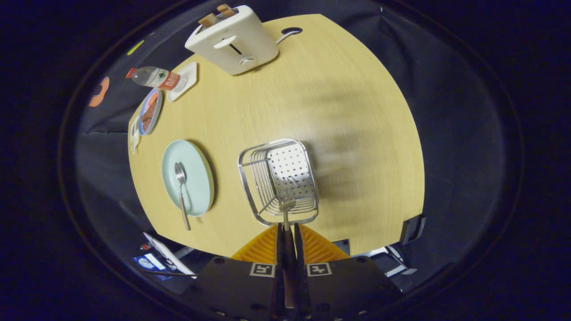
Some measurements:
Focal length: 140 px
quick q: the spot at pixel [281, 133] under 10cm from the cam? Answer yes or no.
no
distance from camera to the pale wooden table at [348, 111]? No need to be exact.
The depth is 22cm.
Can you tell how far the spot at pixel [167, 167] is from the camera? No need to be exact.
Looks like 29cm.
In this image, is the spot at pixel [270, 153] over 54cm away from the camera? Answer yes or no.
no
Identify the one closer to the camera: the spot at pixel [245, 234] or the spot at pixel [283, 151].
the spot at pixel [283, 151]
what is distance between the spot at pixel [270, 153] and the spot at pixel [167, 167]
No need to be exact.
It's about 31cm.
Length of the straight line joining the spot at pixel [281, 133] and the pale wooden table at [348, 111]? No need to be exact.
approx 12cm
